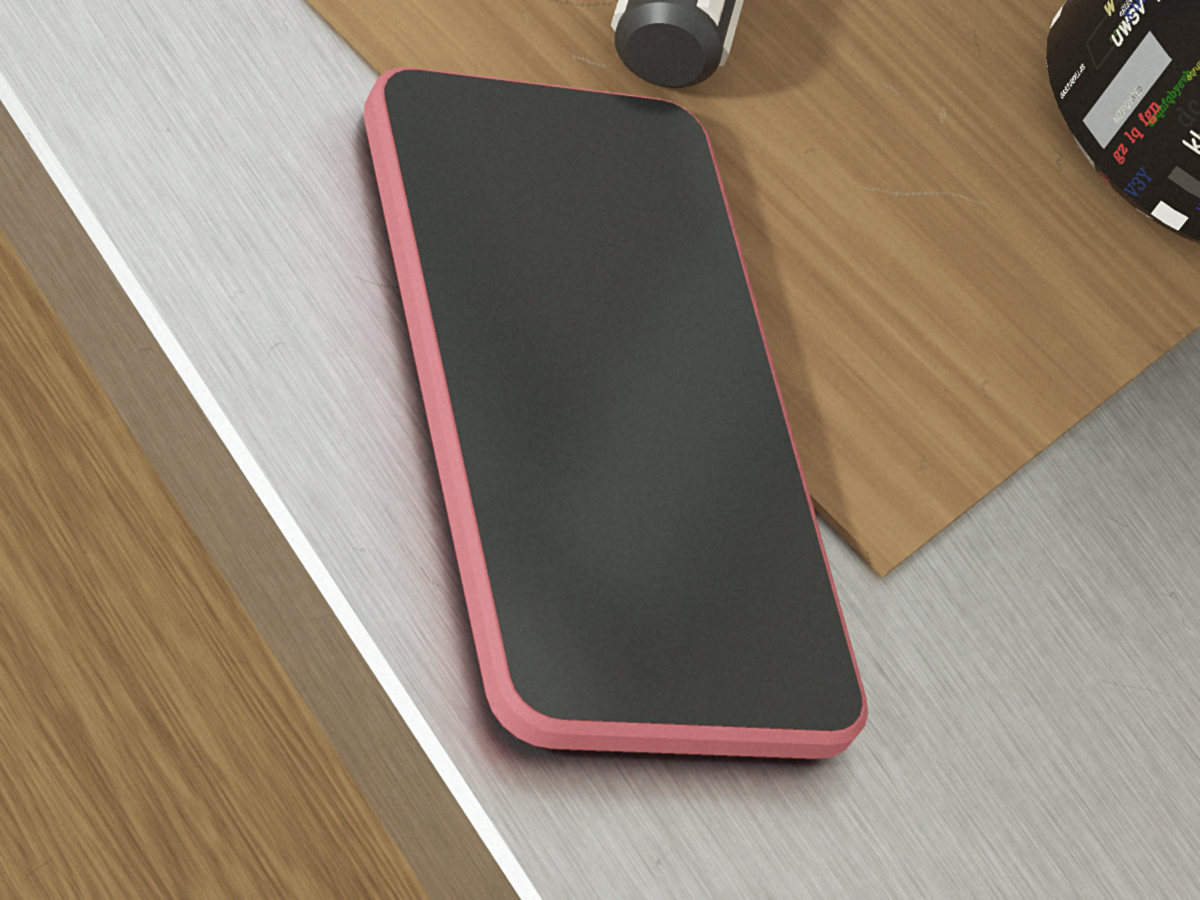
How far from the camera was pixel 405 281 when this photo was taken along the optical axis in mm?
700

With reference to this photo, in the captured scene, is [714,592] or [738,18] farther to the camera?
[738,18]

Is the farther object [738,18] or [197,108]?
[738,18]

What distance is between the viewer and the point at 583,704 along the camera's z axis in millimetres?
650

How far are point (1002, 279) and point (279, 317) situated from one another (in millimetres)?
171

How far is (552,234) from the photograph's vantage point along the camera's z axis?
0.718m

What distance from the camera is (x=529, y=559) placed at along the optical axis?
0.665 meters

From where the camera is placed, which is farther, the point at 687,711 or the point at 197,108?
the point at 197,108

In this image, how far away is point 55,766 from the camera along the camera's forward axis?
5.638ft

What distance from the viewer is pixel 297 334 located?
0.689 meters

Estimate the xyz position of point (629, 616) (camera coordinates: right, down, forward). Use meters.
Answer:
(0.005, 0.031, 0.666)

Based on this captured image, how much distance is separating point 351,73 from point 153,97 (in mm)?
46

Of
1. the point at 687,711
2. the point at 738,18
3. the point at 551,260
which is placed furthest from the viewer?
the point at 738,18

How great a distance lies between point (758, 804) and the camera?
66.6 cm

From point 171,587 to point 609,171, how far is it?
3.616ft

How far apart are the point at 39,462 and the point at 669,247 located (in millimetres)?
1134

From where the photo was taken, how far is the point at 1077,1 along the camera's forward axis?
31.87 inches

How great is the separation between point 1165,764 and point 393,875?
1.077 m

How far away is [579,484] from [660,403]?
30mm

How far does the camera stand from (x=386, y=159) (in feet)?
2.342

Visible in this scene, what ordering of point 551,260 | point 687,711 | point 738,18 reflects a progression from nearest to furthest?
point 687,711 < point 551,260 < point 738,18

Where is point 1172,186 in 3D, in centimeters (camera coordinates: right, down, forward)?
(12.5, -5.8, 79.2)

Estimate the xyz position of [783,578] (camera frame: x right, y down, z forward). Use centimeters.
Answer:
(3.5, 2.4, 68.7)
